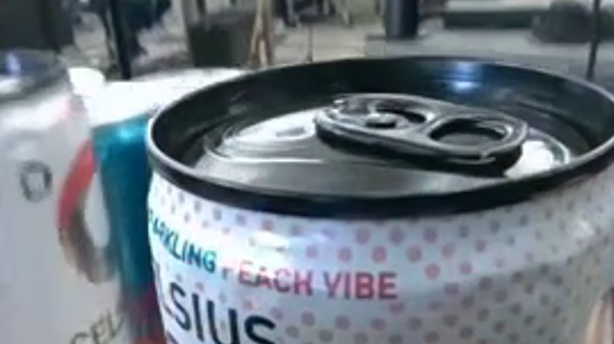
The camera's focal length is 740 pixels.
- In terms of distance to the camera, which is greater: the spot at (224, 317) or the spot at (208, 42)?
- Between the spot at (224, 317) and the spot at (208, 42), the one lying at greater depth is the spot at (208, 42).
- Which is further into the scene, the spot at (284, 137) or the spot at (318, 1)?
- Between the spot at (284, 137) and the spot at (318, 1), the more distant from the lens is the spot at (318, 1).
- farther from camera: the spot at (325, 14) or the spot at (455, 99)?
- Of the spot at (325, 14) and the spot at (455, 99), the one farther from the camera is the spot at (325, 14).
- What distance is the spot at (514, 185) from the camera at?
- The spot at (514, 185) sits 6.7cm from the camera.
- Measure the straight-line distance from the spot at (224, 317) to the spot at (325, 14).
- Going straight from the spot at (224, 317) to the spot at (325, 14) covers 569.2cm.
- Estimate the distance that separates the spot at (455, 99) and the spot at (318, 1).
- distance from the spot at (455, 99) to the spot at (318, 1) is roughly 563.9cm
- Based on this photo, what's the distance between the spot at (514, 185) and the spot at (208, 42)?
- In the real scene, the spot at (514, 185) and the spot at (208, 42) are separated by 464.0cm, point to point.
